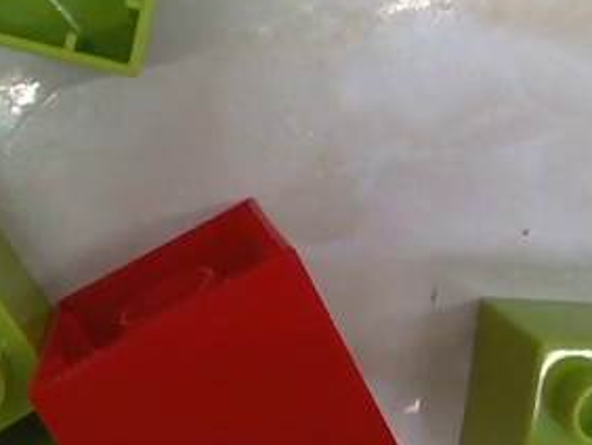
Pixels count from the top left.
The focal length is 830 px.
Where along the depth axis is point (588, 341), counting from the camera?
I'd estimate 4.3 in.
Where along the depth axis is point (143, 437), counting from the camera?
I'd estimate 3.5 in.
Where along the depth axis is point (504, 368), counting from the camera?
I'd estimate 4.6 in.
